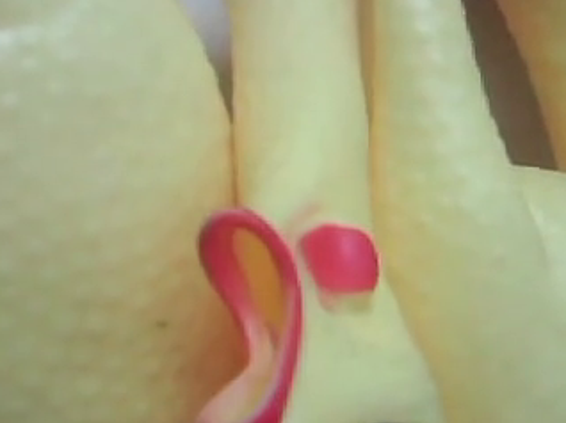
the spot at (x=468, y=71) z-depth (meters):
0.153
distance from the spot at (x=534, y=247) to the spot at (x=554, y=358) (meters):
0.019
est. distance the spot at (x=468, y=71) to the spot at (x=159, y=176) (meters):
0.057
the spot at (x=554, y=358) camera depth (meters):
0.147
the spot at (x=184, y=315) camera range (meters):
0.140
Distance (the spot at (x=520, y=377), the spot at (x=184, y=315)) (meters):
0.057
